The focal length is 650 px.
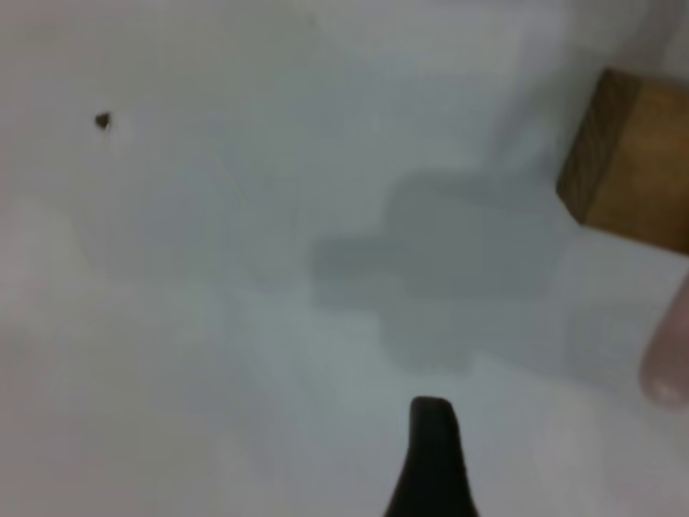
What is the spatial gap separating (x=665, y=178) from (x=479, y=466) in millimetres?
102

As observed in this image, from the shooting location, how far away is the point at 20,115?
0.177 m

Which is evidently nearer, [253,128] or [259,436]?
[253,128]

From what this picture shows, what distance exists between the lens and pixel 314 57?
16.2 cm

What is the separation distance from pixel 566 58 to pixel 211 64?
86mm

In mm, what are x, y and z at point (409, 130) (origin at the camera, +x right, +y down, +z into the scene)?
(18, -34, 165)

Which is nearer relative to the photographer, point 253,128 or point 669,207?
point 669,207

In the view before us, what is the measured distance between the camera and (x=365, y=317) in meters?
0.184

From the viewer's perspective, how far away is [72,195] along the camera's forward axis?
0.598 feet

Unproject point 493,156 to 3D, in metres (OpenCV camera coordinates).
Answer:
(0.039, -0.027, 0.164)

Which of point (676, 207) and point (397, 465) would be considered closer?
point (676, 207)

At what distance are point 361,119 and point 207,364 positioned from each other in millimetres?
86

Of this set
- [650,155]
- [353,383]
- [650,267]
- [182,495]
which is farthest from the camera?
[182,495]

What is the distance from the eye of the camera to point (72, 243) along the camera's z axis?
0.187 m

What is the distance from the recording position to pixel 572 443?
188 mm

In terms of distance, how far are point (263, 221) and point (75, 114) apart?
56 millimetres

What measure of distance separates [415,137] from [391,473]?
0.336 feet

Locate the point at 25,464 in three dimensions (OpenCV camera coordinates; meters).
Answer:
(-0.103, 0.066, 0.217)

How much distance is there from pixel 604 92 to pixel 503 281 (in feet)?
0.174

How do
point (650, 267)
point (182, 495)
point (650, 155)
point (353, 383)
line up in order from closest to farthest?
point (650, 155)
point (650, 267)
point (353, 383)
point (182, 495)

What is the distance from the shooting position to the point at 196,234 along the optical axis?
0.181 metres

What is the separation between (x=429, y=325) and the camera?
182 mm

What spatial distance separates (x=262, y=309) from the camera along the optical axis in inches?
7.35
